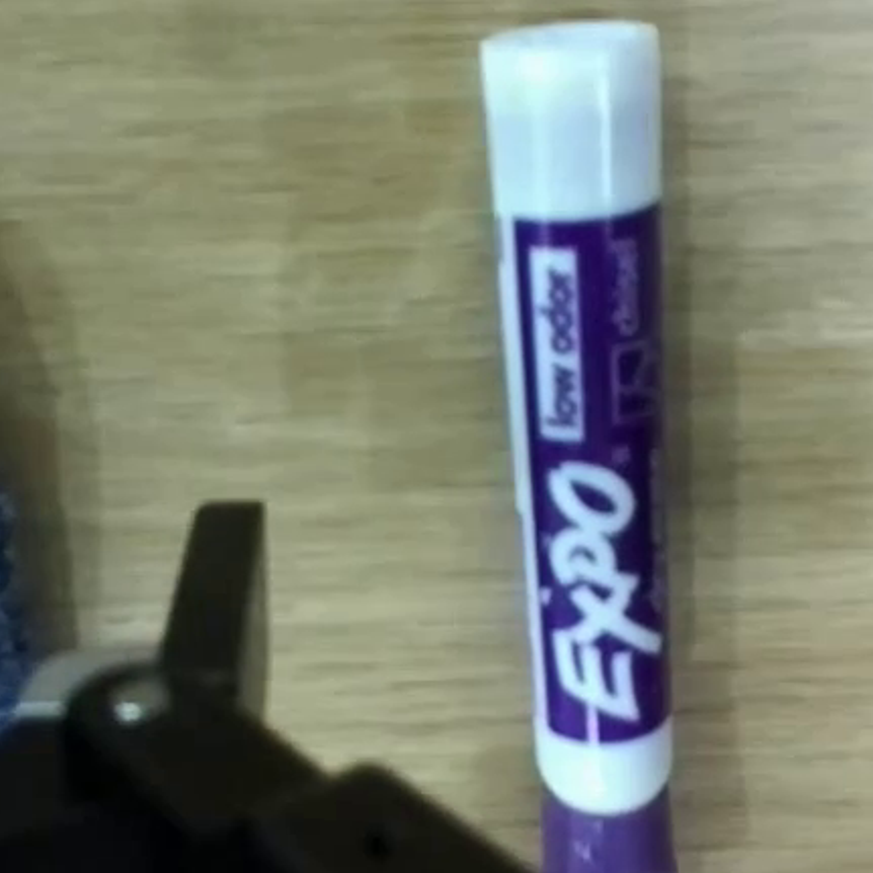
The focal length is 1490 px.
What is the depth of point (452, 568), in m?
0.185
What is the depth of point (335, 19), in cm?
16.1
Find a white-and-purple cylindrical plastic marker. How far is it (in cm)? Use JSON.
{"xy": [588, 458], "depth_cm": 16.2}
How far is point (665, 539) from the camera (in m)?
0.171
